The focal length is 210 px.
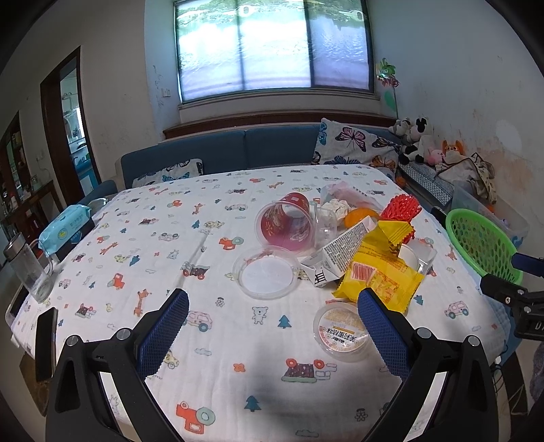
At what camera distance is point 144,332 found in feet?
0.217

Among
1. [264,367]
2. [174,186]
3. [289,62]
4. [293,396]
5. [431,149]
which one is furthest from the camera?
[289,62]

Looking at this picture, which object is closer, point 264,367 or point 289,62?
point 264,367

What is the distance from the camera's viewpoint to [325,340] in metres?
0.199

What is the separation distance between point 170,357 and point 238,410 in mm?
103

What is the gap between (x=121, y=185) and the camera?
1.398m

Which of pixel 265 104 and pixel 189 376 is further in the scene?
pixel 265 104

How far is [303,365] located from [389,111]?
205.0cm

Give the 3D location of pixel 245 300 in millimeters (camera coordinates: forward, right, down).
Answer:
(267, -34, 91)

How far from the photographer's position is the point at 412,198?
0.251m

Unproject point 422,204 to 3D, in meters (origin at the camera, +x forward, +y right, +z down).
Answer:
(1.012, 0.903, -0.160)

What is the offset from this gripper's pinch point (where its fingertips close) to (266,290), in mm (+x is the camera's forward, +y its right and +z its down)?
(147, -7, 46)

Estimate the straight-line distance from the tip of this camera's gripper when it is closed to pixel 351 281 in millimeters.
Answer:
116

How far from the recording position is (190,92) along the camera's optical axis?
170.4 cm

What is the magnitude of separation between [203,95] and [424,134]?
2002mm

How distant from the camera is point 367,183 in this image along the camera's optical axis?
54.3 cm

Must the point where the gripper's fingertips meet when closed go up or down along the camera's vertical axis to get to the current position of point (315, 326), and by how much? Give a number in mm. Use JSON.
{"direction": "down", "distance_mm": 69}

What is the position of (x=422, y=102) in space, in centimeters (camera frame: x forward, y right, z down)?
(101.4, 111.1, -94.9)

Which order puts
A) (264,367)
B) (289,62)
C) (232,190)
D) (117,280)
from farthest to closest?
(289,62)
(232,190)
(117,280)
(264,367)

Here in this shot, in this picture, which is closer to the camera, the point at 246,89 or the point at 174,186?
the point at 174,186

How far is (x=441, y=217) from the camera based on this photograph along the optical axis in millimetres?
790

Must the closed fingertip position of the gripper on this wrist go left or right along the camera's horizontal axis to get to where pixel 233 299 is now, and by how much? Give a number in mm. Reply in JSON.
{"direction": "left", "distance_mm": 51}

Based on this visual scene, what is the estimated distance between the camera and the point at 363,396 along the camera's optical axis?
147 mm

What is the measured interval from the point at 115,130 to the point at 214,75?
109.4cm

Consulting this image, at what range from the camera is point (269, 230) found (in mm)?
355

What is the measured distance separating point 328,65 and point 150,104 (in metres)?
1.703

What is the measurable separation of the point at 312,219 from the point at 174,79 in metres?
2.193
